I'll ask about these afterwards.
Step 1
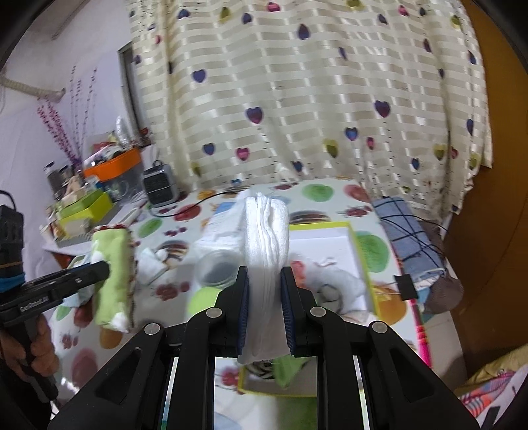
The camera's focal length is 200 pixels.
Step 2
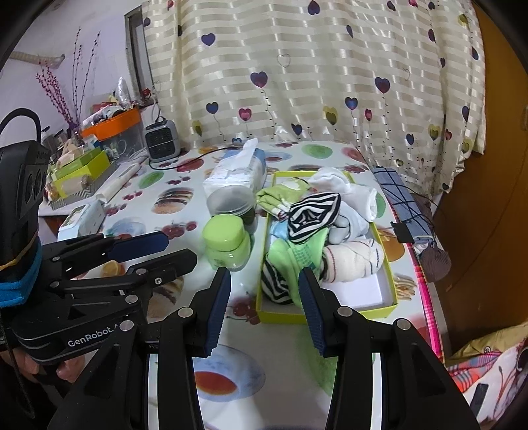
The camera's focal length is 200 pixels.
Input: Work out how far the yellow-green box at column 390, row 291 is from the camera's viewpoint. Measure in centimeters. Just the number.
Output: 18.6
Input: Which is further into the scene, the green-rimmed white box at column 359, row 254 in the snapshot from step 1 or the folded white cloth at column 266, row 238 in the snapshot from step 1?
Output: green-rimmed white box
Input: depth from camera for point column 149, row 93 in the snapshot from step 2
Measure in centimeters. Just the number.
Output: 71.1
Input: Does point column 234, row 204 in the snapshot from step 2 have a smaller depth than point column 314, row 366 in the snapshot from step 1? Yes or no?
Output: No
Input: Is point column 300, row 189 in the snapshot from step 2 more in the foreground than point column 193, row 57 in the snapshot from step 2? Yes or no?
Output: Yes
